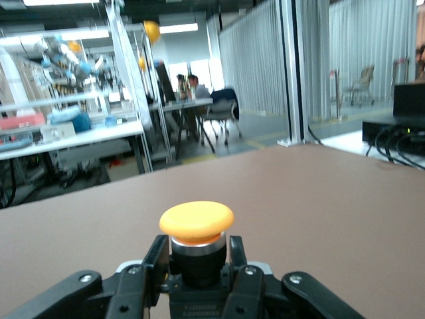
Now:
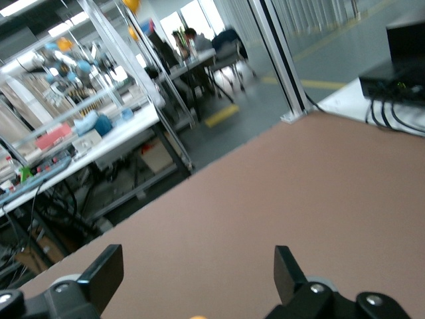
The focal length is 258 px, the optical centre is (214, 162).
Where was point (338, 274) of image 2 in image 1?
[346, 266]
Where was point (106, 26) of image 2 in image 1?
[123, 39]
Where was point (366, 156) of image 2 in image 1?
[370, 177]
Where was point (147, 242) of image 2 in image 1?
[99, 211]
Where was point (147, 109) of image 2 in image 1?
[132, 123]
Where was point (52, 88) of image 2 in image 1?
[44, 72]
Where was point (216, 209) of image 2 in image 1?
[195, 194]
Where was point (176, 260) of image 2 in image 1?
[133, 229]
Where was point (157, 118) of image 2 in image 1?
[140, 130]
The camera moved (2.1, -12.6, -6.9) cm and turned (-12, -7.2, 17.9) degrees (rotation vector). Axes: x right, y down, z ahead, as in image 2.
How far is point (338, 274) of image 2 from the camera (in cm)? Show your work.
Same point in image 1: (346, 266)
Lens distortion: small
With the camera's turn undone = (346, 266) rotated by (12, 7.2, -17.9) degrees = (401, 163)
Parallax in y = 163 − 274 = -111 px
Pixels from centre = 163 − 162 = 1 px
Depth = (focal length × move down − pixels from centre × move ahead) ÷ parallax = (258 × (-12.6) − 1 × (-6.9)) ÷ (-111) = (-3250.8 − (-6.9)) ÷ (-111) = -3243.9 ÷ (-111) = 29.2 cm
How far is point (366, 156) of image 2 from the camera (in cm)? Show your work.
Same point in image 1: (370, 177)
Lens distortion: small
With the camera's turn undone = (370, 177) rotated by (12, 7.2, -17.9) degrees = (411, 62)
Parallax in y = 62 − 156 = -94 px
Pixels from centre = 62 − 162 = -100 px
Depth = (focal length × move down − pixels from centre × move ahead) ÷ parallax = (258 × (-12.6) − (-100) × (-6.9)) ÷ (-94) = (-3250.8 − 690) ÷ (-94) = -3940.8 ÷ (-94) = 41.9 cm
